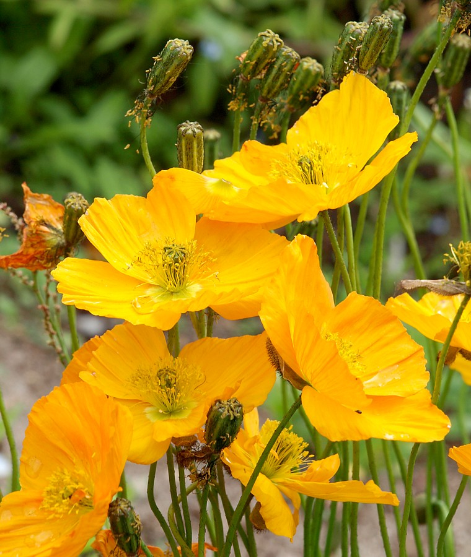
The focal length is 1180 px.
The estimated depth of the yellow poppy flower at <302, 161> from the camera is 338 mm.
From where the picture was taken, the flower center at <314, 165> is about 337 mm away.
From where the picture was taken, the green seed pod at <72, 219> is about 347 mm away.
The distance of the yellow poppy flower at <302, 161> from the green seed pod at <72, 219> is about 70 mm.
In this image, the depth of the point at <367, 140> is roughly 336 mm.
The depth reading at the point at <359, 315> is 310 mm.
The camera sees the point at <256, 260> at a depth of 323 mm.
